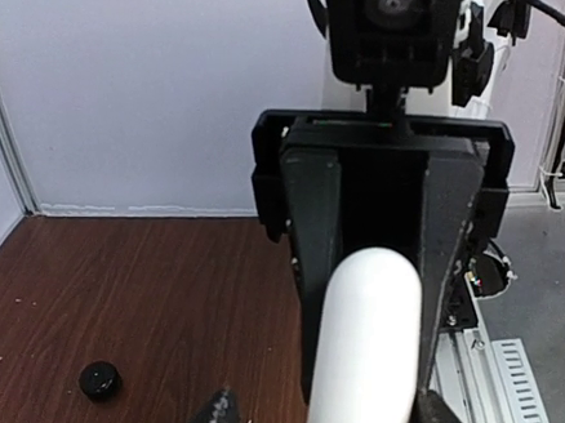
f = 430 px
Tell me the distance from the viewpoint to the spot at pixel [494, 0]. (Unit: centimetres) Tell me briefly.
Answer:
About 31.3 cm.
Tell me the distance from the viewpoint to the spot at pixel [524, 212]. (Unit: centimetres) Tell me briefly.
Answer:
About 64.6 cm.
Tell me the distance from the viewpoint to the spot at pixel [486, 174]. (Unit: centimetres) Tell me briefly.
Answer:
About 15.2 cm.
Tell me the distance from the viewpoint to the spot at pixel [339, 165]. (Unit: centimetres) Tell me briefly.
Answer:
About 14.8 cm.
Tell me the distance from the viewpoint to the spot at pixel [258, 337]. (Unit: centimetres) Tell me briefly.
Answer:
About 51.1 cm.
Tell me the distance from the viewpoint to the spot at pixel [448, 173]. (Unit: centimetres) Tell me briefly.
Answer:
About 13.1 cm.
